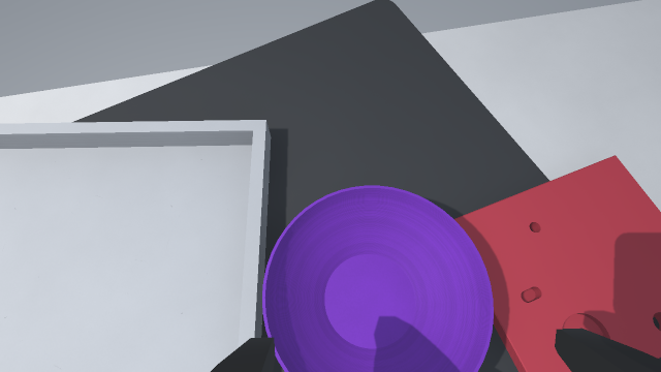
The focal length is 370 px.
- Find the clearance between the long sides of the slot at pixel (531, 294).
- 6 mm
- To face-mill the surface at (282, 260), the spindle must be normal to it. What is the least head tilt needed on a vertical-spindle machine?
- 58 deg
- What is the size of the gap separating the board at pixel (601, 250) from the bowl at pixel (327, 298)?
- 19 mm
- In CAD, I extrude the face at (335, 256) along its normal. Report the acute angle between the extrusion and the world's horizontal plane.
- 49 deg
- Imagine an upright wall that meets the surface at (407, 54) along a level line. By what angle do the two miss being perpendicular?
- 0 deg
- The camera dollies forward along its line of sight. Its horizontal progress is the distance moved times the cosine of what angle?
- 66 deg
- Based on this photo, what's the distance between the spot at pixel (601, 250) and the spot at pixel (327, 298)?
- 153 mm
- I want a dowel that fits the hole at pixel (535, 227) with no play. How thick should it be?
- 6 mm
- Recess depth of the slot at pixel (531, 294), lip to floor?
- 6 mm
